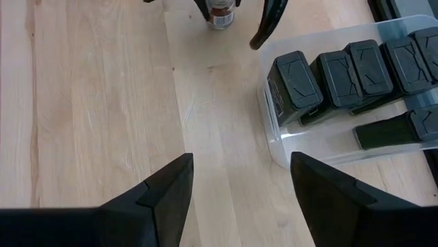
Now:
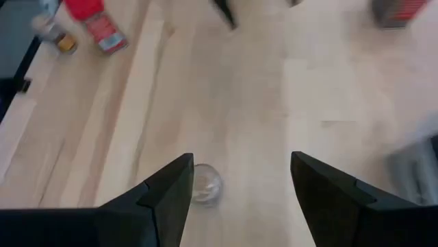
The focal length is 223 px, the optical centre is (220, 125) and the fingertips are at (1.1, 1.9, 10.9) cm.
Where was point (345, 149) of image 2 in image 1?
[229, 98]
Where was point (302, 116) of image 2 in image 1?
[188, 65]
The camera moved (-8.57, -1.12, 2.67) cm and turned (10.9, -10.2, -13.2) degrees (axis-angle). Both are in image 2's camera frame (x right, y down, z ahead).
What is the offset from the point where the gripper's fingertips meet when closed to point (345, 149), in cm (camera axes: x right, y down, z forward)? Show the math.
Same point in image 1: (229, 98)
Lens distortion: small
Corrected for the turn = (229, 98) rotated by (-10.9, 10.2, 13.2) degrees = (270, 148)
Parallax in x = 270 - 345 = -75 px
Pixels from centre = 270 - 220 = 50 px
Depth = (focal length · move right - pixels from centre · move ahead) / parallax = (223 · (-8.57) - 50 · 2.67) / (-75) = (-1911.11 - 133.5) / (-75) = -2044.61 / (-75) = 27.3 cm
Right of the camera ≈ 15.6 cm
Down from the camera ≈ 3.0 cm
From the fingertips = (right, down, depth) - fingertips = (15.6, 3.0, 27.3) - (1.1, 1.9, 10.9) = (14.5, 1.1, 16.4) cm
Would the fingertips close on that exact spot? no
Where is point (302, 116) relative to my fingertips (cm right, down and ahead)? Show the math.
Same point in image 1: (188, 65)
Lens distortion: small
Corrected for the turn = (188, 65) rotated by (-10.9, 10.2, 13.2) degrees = (237, 108)
Parallax in x = 237 - 302 = -65 px
Pixels from centre = 237 - 220 = 17 px
Depth = (focal length · move right - pixels from centre · move ahead) / parallax = (223 · (-8.57) - 17 · 2.67) / (-65) = (-1911.11 - 45.39) / (-65) = -1956.5 / (-65) = 30.1 cm
Right of the camera ≈ 11.3 cm
Down from the camera ≈ -1.2 cm
From the fingertips = (right, down, depth) - fingertips = (11.3, -1.2, 30.1) - (1.1, 1.9, 10.9) = (10.2, -3.1, 19.2) cm
Would the fingertips close on that exact spot? no
